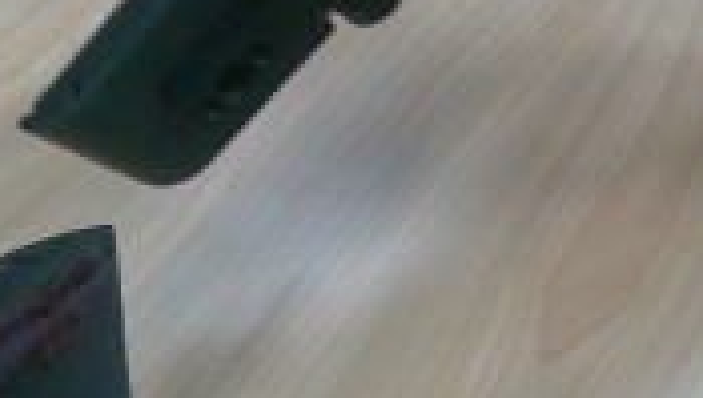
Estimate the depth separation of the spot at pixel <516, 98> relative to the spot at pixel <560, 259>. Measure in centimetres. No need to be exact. ~4 centimeters
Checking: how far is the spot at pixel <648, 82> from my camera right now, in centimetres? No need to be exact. ~29 centimeters
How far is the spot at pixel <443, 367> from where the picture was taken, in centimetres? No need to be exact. ~22 centimeters
